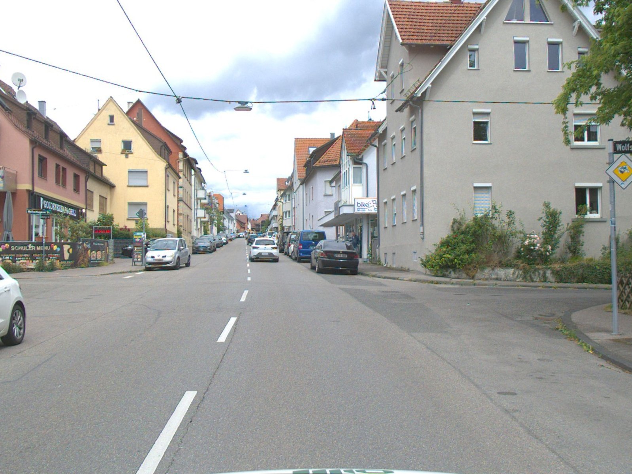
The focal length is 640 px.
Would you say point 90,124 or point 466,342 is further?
point 90,124

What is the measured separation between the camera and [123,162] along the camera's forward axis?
2310 inches

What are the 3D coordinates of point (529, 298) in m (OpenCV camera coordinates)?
(5.89, 1.61, 17.65)

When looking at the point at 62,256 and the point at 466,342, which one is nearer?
the point at 466,342

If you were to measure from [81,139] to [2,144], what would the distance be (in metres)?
23.0

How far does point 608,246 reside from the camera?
2672cm

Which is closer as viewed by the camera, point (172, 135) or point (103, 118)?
point (103, 118)

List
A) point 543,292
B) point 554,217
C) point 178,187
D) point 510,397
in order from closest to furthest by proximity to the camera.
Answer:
point 510,397, point 543,292, point 554,217, point 178,187

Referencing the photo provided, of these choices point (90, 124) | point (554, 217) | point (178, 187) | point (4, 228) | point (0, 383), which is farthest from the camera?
point (178, 187)

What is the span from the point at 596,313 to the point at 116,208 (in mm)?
51534

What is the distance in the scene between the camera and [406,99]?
29456 millimetres

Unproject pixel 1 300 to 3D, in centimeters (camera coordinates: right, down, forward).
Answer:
(-467, 90, 943)

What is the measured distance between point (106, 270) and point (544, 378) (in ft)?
89.7

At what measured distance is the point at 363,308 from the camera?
47.3 feet

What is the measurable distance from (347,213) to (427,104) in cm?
1609

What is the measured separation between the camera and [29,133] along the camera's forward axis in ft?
124

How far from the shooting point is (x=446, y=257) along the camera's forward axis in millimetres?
25631

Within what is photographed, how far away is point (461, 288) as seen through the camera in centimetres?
2094

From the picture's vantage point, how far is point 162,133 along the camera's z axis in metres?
75.0

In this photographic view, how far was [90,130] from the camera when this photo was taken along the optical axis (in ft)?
192

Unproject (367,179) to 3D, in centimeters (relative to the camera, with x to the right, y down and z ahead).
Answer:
(339, -355, 4153)

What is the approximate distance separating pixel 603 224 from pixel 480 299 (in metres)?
12.8

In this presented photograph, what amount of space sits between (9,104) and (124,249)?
12.1 meters
